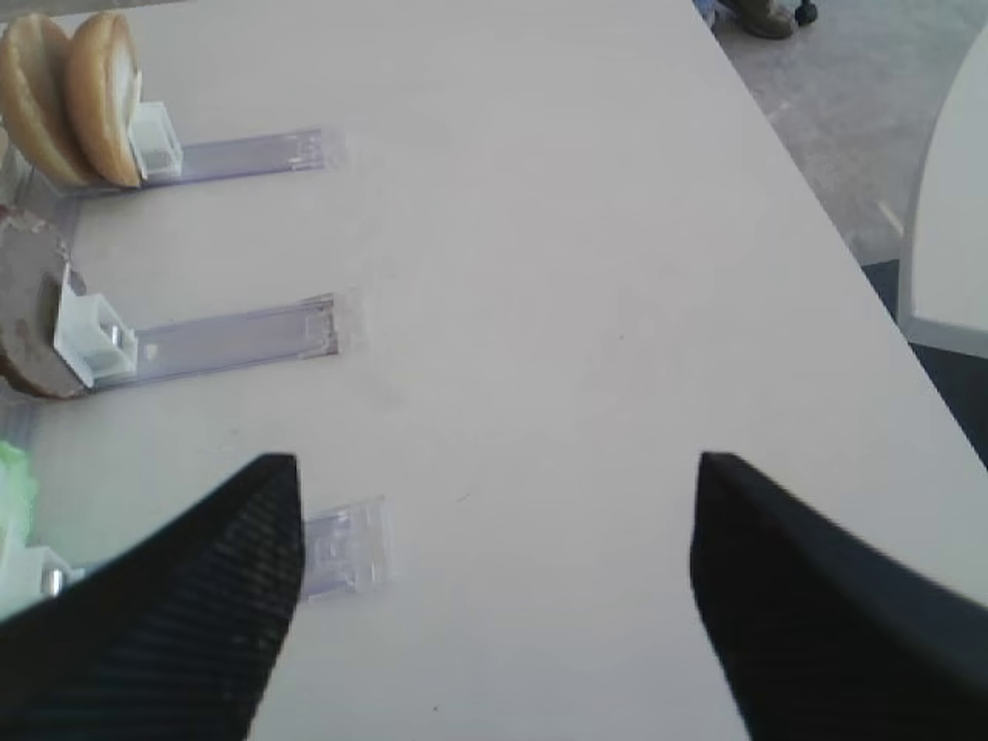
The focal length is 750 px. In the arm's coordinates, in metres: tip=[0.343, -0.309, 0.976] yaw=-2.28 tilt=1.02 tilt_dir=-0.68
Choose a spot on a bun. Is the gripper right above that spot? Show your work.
Bun: pixel (101, 70)
Spot straight below the gripper: (512, 731)
Offset right in the image ≈ -0.218 m
Offset up in the image ≈ 0.308 m
Image right, in the arm's axes = (cos(yaw), sin(yaw)) = (cos(-2.28), sin(-2.28)) = (-0.651, -0.759)
Image up, in the arm's axes = (-sin(yaw), cos(yaw)) = (0.759, -0.651)
Move = offset right * image right + offset up * image up = -0.218 * (-0.651, -0.759) + 0.308 * (0.759, -0.651) = (0.376, -0.035) m
New position = tip + move = (0.343, -0.309) + (0.376, -0.035) = (0.719, -0.344) m
Length of the move = sqrt(0.376^2 + (-0.035)^2) = 0.378 m
Lined up (within 0.02 m)? 0.378 >= 0.02, so no
